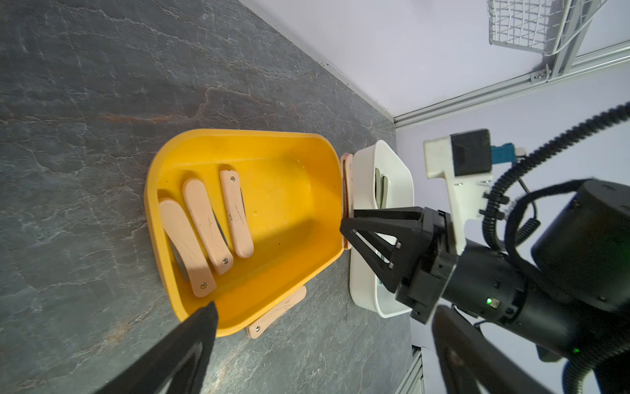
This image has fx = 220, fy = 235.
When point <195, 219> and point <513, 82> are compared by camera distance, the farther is point <513, 82>.
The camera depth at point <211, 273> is 0.231 m.
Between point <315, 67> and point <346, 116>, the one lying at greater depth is point <346, 116>.
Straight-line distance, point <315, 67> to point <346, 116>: 0.120 m.
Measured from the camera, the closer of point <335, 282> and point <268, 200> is point <268, 200>.
